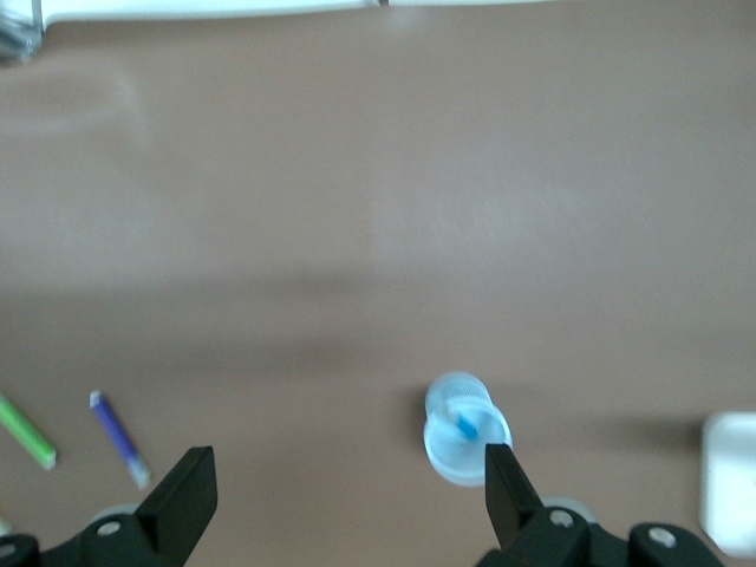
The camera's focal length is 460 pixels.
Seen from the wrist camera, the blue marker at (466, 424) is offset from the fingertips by 118 millimetres right.
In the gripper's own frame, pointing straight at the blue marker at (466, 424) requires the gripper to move down.
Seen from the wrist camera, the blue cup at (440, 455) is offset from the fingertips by 80 millimetres right.
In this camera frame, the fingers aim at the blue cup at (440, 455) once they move down.
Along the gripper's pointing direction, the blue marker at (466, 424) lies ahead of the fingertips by 376 millimetres.
